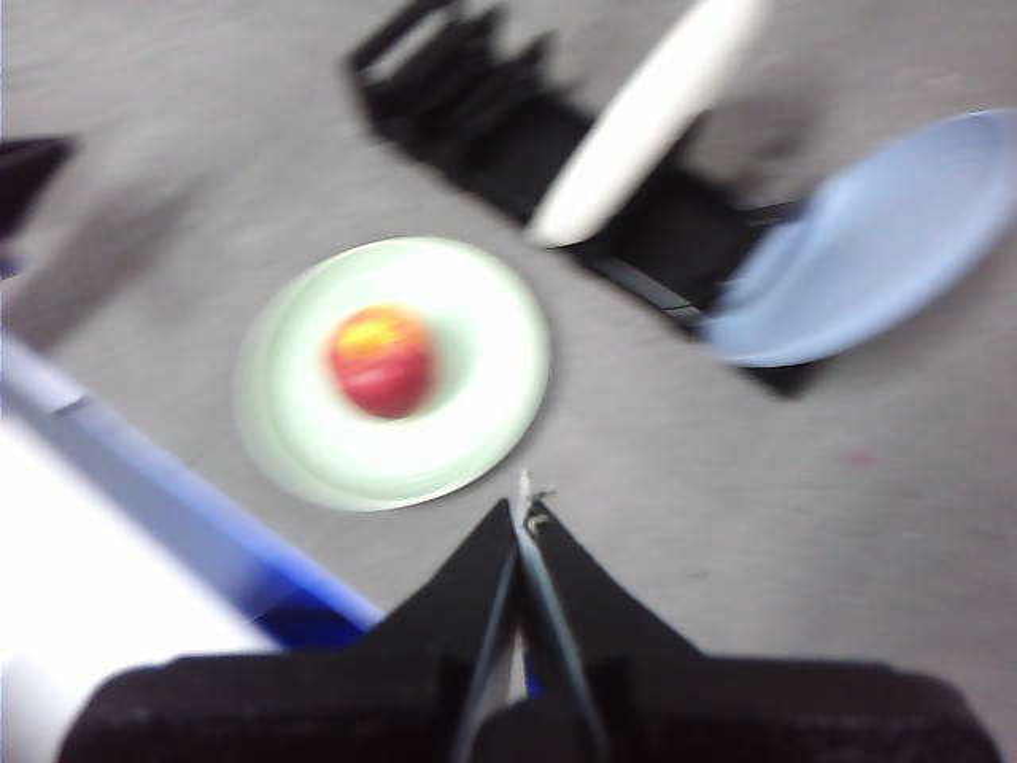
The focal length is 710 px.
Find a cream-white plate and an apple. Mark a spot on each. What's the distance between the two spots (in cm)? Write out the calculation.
Cream-white plate: pixel (644, 120), depth: about 37.3 cm
Apple: pixel (383, 360), depth: about 44.3 cm
Offset in the image plane: about 19.3 cm
Depth offset = 44.3 - 37.3 = 7.0 cm
Total distance = sqrt(offset in the image plane^2 + depth offset^2) = sqrt(19.3^2 + 7.0^2) = 20.5 cm
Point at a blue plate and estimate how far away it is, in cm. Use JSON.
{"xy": [890, 239], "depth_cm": 43.7}
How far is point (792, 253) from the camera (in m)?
0.511
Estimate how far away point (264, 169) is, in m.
0.585
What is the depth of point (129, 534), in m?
0.472
